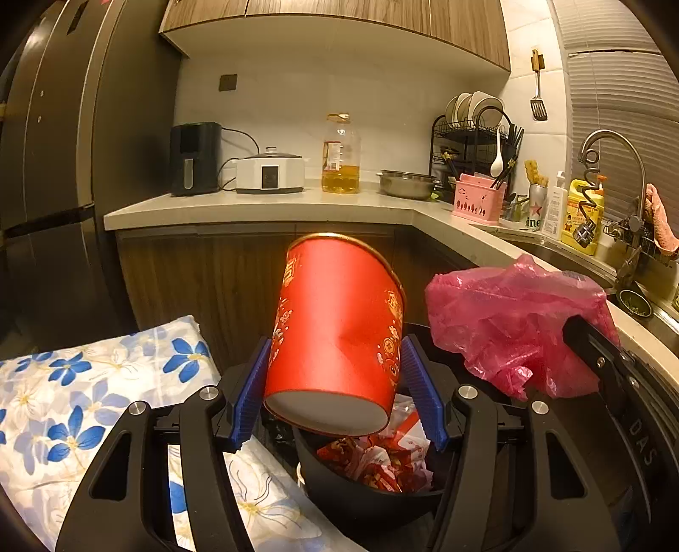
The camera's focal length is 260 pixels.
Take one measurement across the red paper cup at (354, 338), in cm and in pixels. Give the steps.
Actual size ~ 5.5 cm
Endpoints: (275, 325), (400, 346)
Apparent size = sqrt((400 - 275)**2 + (346 - 325)**2) = 127 px
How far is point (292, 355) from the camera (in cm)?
9.1
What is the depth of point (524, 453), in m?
0.05
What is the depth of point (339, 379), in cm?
8.3
